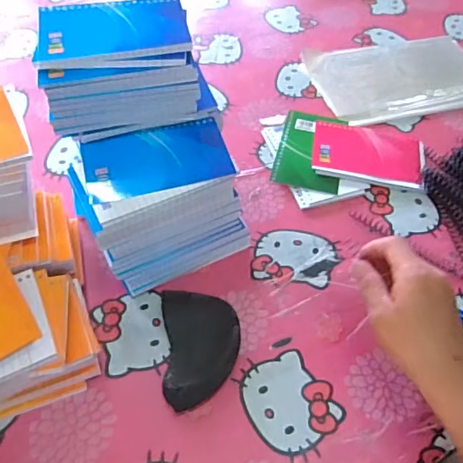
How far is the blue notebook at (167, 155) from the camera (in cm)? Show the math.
Opposite edges: (83, 175), (226, 148)
Physical size: about 13.5 cm
Size in the image = sqrt((226 - 83)^2 + (175 - 148)^2) = 146 px
Focal length: about 490 px
Depth = focal length * physical size / size in the image = 490 * 13.5 / 146 = 45.3 cm
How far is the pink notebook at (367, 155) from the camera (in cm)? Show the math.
Opposite edges: (312, 146), (423, 165)
Physical size: about 13.7 cm
Size in the image = sqrt((423 - 312)^2 + (165 - 146)^2) = 113 px
Depth = focal length * physical size / size in the image = 490 * 13.7 / 113 = 59.4 cm
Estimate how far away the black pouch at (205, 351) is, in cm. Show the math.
Opposite edges: (186, 291), (188, 411)
Physical size: about 10.8 cm
Size in the image = sqrt((188 - 186)^2 + (411 - 291)^2) = 120 px
Depth = focal length * physical size / size in the image = 490 * 10.8 / 120 = 44.1 cm
